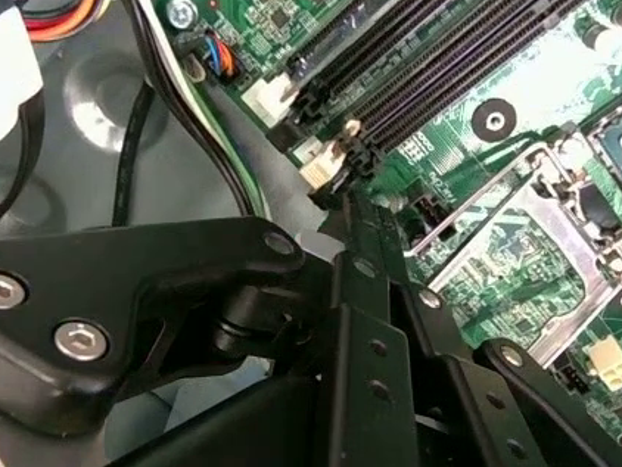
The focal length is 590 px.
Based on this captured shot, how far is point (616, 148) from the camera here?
0.15 m

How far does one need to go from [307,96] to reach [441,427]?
8.4 cm

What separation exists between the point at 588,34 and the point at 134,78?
122mm

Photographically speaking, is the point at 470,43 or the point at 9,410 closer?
the point at 9,410

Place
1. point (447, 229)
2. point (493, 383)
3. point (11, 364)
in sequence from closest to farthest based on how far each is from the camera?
point (11, 364) < point (493, 383) < point (447, 229)

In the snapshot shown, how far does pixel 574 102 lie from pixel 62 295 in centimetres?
13.5

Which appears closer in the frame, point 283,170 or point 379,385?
point 379,385

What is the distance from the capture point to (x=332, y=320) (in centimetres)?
9.8

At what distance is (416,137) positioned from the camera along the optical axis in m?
0.16

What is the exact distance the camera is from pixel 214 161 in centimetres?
16.6

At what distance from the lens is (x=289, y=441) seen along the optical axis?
7.5cm

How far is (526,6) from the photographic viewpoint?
140mm

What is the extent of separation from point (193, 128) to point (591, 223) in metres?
0.11

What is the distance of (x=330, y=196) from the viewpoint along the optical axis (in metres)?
0.16

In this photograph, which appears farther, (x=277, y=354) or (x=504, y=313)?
(x=504, y=313)

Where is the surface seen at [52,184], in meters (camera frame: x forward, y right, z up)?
(0.187, -0.082, 0.015)

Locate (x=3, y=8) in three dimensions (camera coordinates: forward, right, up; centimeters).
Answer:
(8.9, -4.6, 3.4)

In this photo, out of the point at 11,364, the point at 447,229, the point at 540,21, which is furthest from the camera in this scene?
the point at 447,229

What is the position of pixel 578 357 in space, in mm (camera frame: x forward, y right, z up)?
(192, 90, -42)

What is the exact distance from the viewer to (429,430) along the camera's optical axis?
0.09 m

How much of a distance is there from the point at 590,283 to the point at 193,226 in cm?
12.3

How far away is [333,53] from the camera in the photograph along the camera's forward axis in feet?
0.40

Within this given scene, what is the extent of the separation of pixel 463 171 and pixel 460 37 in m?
0.04
